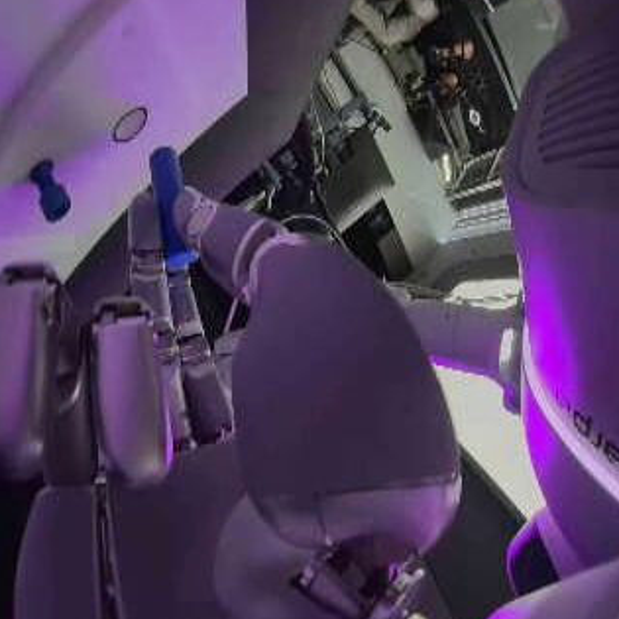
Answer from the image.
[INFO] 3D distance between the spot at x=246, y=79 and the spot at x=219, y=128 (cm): 5.7
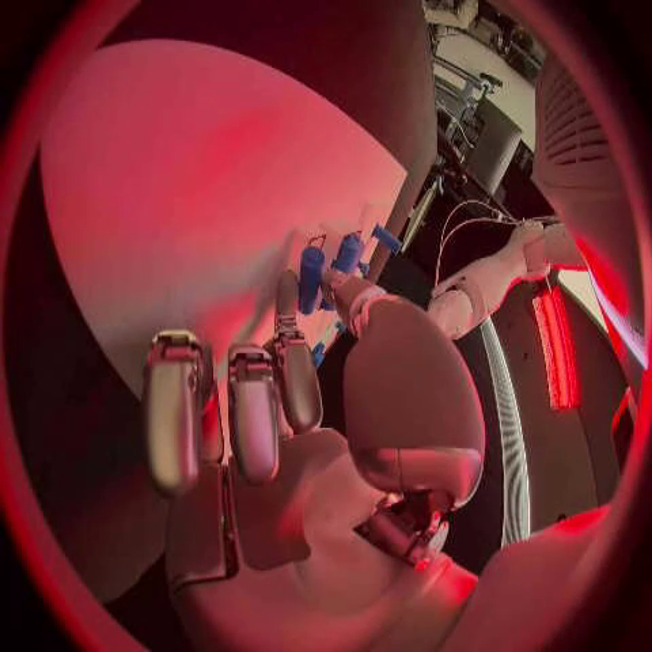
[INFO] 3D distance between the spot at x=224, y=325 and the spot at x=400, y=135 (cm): 24.3
